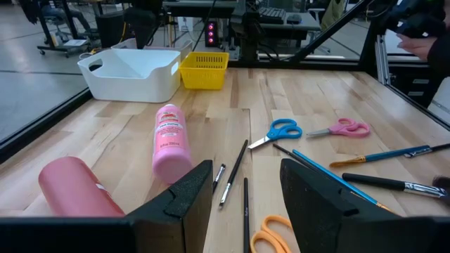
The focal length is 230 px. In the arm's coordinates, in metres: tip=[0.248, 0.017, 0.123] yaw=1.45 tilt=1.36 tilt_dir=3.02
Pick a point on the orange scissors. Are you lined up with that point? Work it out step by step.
Orange scissors: at (266, 235)
Going straight down, the gripper lands: below the image
Gap right in the image ~ 0.029 m
Gap up in the image ~ 0.057 m
Image right, in the arm's axes = (cos(yaw), sin(yaw)) = (cos(1.45), sin(1.45)) = (0.121, 0.993)
Image up, in the arm's axes = (-sin(yaw), cos(yaw)) = (-0.993, 0.121)
Move = gap right * image right + gap up * image up = 0.029 * (0.121, 0.993) + 0.057 * (-0.993, 0.121) = (-0.053, 0.036) m
New position = tip + move = (0.248, 0.017) + (-0.053, 0.036) = (0.195, 0.053) m
Length of the move = sqrt((-0.053)**2 + 0.036**2) = 0.064 m
Lined up (within 0.02 m)? 0.064 >= 0.02, so no
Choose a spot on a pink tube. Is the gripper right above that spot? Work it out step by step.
Pink tube: at (77, 195)
Going straight down, the gripper lands: below the image
Gap right in the image ~ -0.152 m
Gap up in the image ~ 0.062 m
Image right, in the arm's axes = (cos(yaw), sin(yaw)) = (cos(1.45), sin(1.45)) = (0.121, 0.993)
Image up, in the arm's axes = (-sin(yaw), cos(yaw)) = (-0.993, 0.121)
Move = gap right * image right + gap up * image up = -0.152 * (0.121, 0.993) + 0.062 * (-0.993, 0.121) = (-0.080, -0.143) m
New position = tip + move = (0.248, 0.017) + (-0.080, -0.143) = (0.168, -0.126) m
Length of the move = sqrt((-0.080)**2 + (-0.143)**2) = 0.164 m
Lined up (within 0.02 m)? 0.164 >= 0.02, so no
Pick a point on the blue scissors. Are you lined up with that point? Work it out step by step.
Blue scissors: at (277, 133)
Going straight down, the gripper lands: below the image
Gap right in the image ~ 0.074 m
Gap up in the image ~ 0.245 m
Image right, in the arm's axes = (cos(yaw), sin(yaw)) = (cos(1.45), sin(1.45)) = (0.121, 0.993)
Image up, in the arm's axes = (-sin(yaw), cos(yaw)) = (-0.993, 0.121)
Move = gap right * image right + gap up * image up = 0.074 * (0.121, 0.993) + 0.245 * (-0.993, 0.121) = (-0.234, 0.103) m
New position = tip + move = (0.248, 0.017) + (-0.234, 0.103) = (0.014, 0.120) m
Length of the move = sqrt((-0.234)**2 + 0.103**2) = 0.256 m
Lined up (within 0.02 m)? 0.256 >= 0.02, so no
